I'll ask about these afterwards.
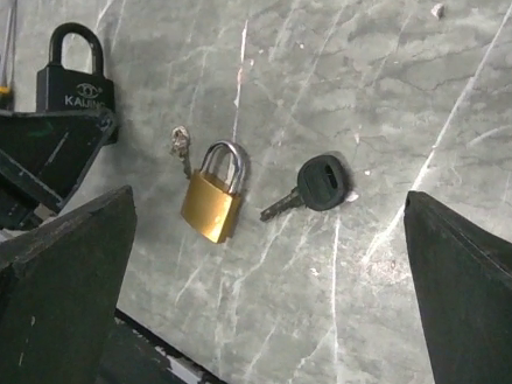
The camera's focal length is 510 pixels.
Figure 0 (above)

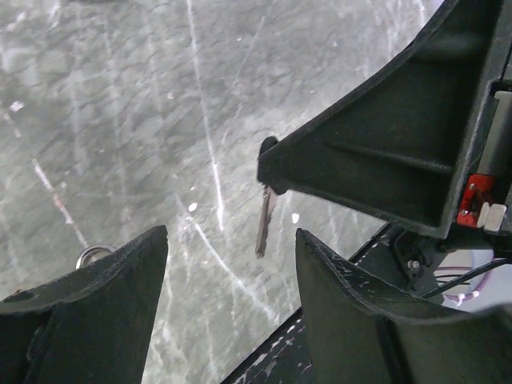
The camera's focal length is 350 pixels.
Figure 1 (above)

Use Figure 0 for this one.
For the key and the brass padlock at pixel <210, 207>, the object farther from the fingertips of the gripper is the brass padlock.
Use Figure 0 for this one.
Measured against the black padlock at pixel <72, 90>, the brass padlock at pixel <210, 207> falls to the right in the image.
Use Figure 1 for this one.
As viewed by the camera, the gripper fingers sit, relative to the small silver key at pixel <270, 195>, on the left.
